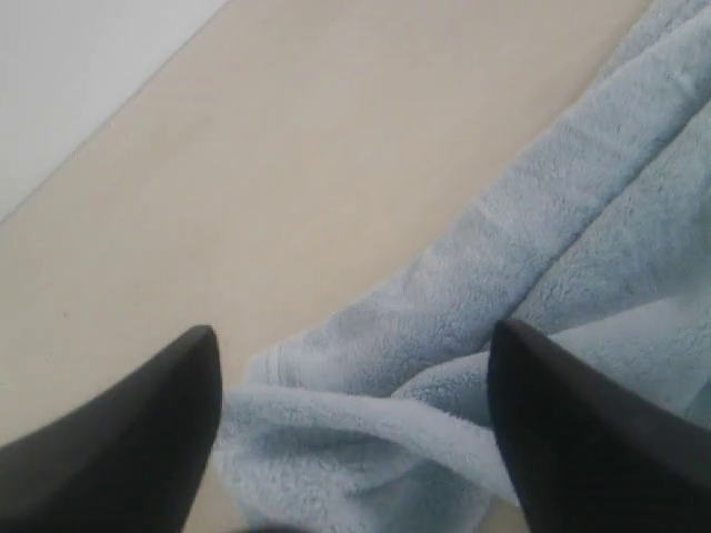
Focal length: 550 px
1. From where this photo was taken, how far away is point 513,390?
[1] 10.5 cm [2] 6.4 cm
1
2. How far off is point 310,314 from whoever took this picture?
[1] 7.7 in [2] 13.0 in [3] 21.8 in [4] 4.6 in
2
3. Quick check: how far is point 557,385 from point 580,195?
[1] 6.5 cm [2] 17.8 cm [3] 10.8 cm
2
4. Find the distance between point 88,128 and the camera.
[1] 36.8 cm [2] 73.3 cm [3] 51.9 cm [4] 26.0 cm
3
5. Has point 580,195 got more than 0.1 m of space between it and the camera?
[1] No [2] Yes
2
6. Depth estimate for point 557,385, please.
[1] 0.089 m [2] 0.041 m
1
